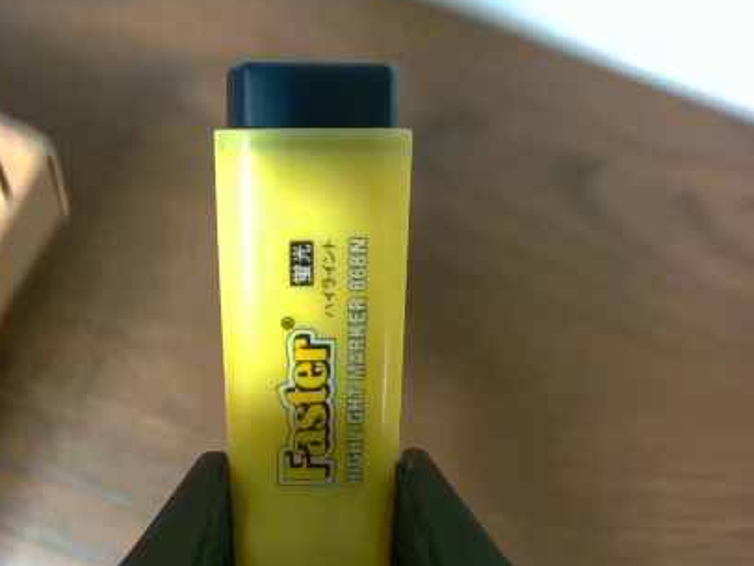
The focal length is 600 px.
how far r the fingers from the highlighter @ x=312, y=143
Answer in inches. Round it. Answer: 2
